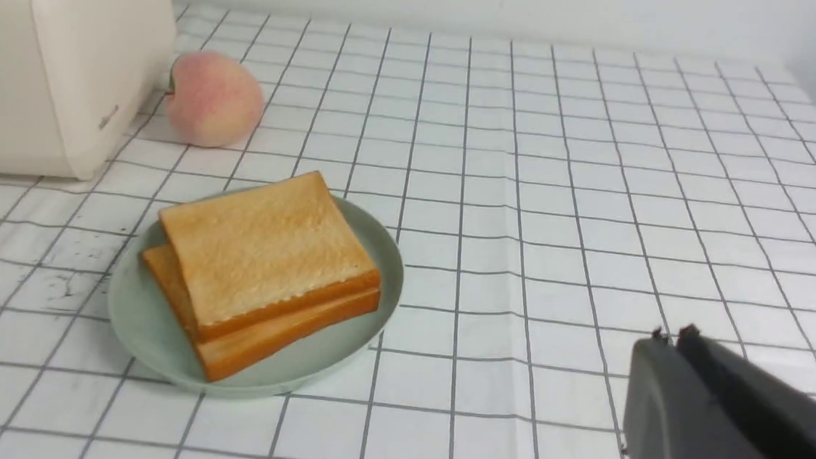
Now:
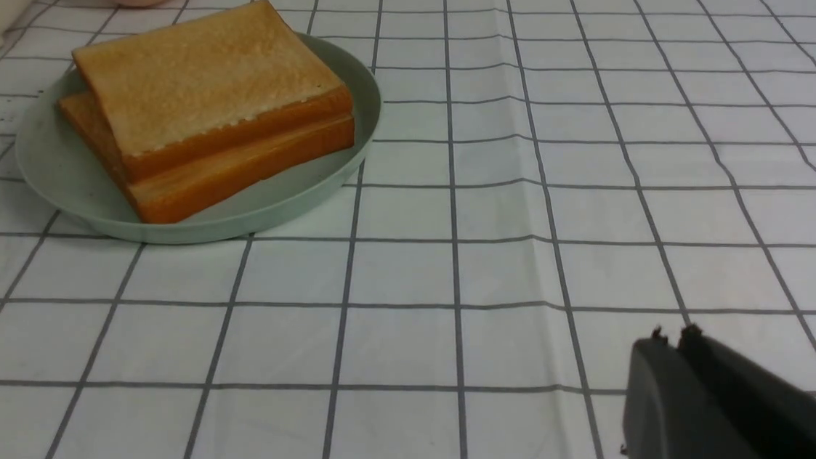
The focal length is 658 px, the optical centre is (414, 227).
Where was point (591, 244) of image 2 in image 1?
[562, 427]
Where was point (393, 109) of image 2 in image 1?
[412, 273]
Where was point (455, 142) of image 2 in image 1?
[461, 312]
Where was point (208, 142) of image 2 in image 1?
[263, 314]
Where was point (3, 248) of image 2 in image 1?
[91, 387]
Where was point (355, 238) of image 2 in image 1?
[372, 402]
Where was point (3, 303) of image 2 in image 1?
[90, 440]
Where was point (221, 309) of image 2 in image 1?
out of view
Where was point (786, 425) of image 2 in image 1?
on the gripper
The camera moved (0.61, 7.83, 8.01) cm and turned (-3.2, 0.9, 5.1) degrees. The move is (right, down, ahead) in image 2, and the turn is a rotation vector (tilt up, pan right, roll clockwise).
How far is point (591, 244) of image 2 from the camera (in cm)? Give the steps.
Same point in image 1: (562, 427)
Lens distortion: small
With the camera's turn undone = (562, 427) rotated by (3.2, -0.9, -5.1) degrees = (564, 374)
Shift in y = 374 - 244 = 130 px
Pixels from centre = 374 - 227 = 147 px
Depth = (focal length · move down - pixels from centre · move ahead) / shift = (658 · 7.83 - 147 · 8.01) / 130 = (5152.14 - 1177.47) / 130 = 3974.67 / 130 = 30.6 cm
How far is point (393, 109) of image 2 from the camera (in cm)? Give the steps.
Same point in image 1: (412, 273)
Lens distortion: small
With the camera's turn undone = (412, 273) rotated by (3.2, -0.9, -5.1) degrees = (404, 237)
Shift in y = 237 - 109 = 128 px
Pixels from centre = 237 - 227 = 10 px
Depth = (focal length · move down - pixels from centre · move ahead) / shift = (658 · 7.83 - 10 · 8.01) / 128 = (5152.14 - 80.1) / 128 = 5072.04 / 128 = 39.6 cm
